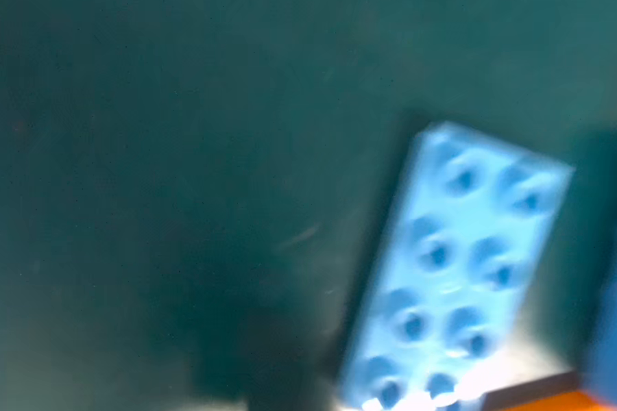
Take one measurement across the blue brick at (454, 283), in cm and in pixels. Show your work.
Physical size ≈ 3.5 cm
Endpoints: (378, 256), (518, 307)
Size in the image = √((518 - 378)² + (307 - 256)²) = 149 px
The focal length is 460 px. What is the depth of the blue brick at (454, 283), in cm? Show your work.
Distance = focal length · physical size / size in the image = 460 · 3.5 / 149 = 10.8 cm
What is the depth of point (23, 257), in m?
0.10
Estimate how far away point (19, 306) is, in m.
0.11
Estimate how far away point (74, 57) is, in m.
0.10
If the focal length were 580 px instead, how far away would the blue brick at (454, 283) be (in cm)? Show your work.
Distance = focal length · physical size / size in the image = 580 · 3.5 / 149 = 13.6 cm
